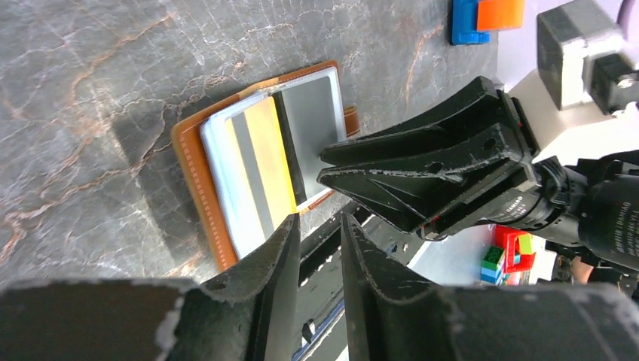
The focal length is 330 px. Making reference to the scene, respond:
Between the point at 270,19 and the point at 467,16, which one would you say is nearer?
the point at 270,19

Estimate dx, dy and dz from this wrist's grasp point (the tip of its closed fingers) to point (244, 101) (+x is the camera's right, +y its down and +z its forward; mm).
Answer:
(-43, -64, 35)

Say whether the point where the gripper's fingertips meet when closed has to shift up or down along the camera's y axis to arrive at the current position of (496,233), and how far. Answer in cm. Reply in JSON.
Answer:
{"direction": "down", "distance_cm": 10.3}

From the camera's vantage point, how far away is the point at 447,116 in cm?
21.3

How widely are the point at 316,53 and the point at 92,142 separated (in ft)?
0.52

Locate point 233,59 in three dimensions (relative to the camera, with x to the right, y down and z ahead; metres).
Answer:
(-0.054, -0.073, 0.192)

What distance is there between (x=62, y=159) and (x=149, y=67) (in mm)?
57

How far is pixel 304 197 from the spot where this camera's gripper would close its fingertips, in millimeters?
94

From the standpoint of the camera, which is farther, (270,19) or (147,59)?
(270,19)

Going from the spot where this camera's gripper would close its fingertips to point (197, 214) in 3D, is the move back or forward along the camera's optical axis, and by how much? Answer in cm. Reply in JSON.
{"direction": "forward", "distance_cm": 4.2}

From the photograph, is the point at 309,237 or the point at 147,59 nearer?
the point at 147,59

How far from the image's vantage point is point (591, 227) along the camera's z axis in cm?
20.3

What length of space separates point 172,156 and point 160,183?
1.6 cm

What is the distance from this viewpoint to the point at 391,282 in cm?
7.4

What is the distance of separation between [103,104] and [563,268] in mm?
1499

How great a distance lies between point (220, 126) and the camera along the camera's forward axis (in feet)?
0.56

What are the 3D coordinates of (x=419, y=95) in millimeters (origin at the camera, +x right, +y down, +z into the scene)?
(109, -100, 376)

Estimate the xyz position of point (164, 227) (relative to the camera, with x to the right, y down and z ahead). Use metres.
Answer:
(-0.088, 0.025, 0.178)

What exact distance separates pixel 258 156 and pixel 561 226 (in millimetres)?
213

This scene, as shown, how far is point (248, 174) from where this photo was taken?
0.19 metres

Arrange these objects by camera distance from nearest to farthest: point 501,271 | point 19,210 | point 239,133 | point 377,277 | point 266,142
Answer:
1. point 377,277
2. point 19,210
3. point 239,133
4. point 266,142
5. point 501,271

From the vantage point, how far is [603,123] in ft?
0.53

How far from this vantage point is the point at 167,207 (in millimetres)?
177

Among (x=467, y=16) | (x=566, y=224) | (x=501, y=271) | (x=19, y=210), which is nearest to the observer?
(x=19, y=210)

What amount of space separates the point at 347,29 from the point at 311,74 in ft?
0.23

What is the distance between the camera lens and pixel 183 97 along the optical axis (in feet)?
0.57

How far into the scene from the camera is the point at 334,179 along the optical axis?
226 mm
